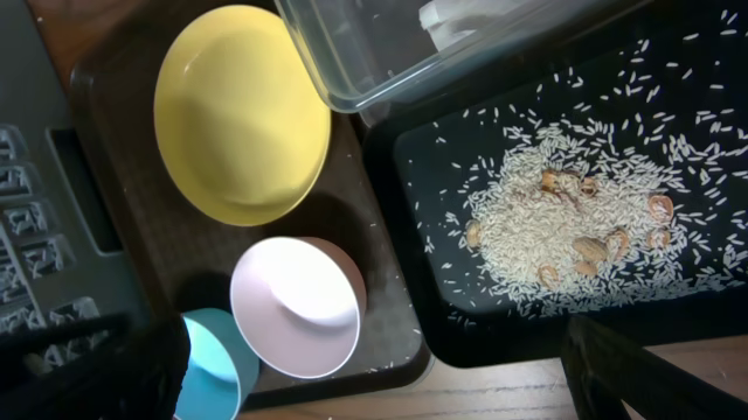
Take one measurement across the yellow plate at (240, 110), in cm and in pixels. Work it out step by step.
Actual size ≈ 18.1 cm
Edges: (188, 26), (286, 211)
Size in pixels = √((286 - 188)² + (211 - 26)²) = 209 px
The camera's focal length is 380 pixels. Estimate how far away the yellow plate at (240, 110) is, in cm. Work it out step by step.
Depth = focal length × actual size / size in pixels = 380 × 18.1 / 209 = 32.9 cm
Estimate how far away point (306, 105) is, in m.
0.316
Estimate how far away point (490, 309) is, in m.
0.295
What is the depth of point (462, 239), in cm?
29.3
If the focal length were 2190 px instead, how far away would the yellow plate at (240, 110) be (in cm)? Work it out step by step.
Depth = focal length × actual size / size in pixels = 2190 × 18.1 / 209 = 189.7 cm
